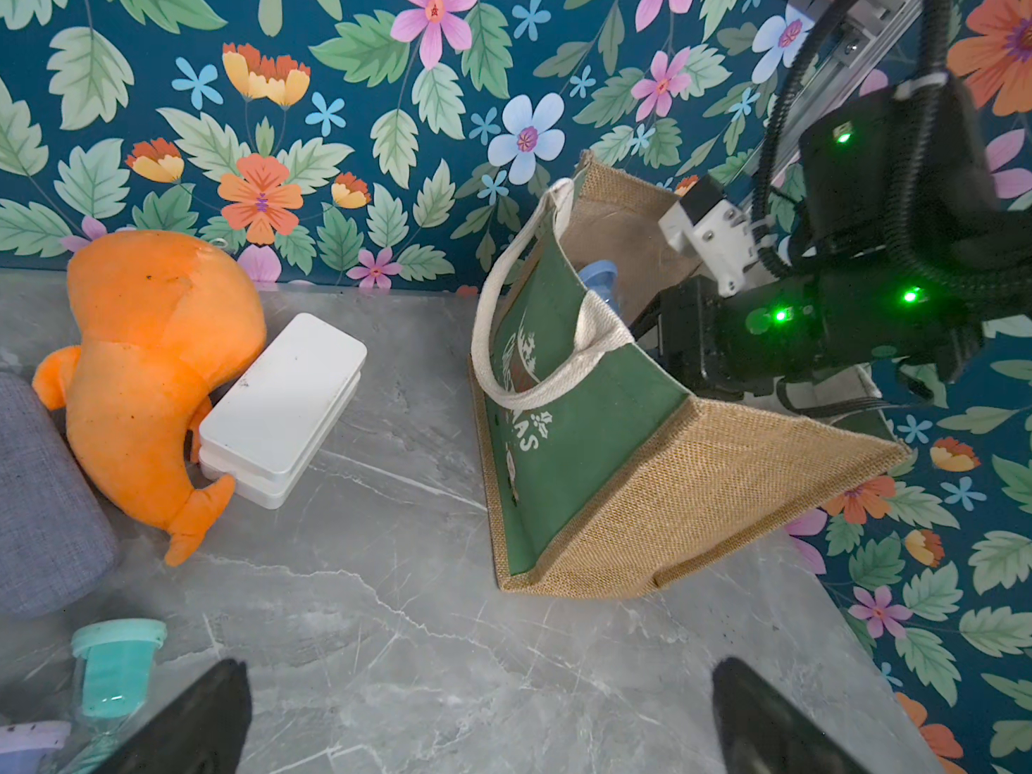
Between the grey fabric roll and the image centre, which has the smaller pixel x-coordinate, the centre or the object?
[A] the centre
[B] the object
B
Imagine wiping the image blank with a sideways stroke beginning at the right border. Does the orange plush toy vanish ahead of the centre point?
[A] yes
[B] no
B
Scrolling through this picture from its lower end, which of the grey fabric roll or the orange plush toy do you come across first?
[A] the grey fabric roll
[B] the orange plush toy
A
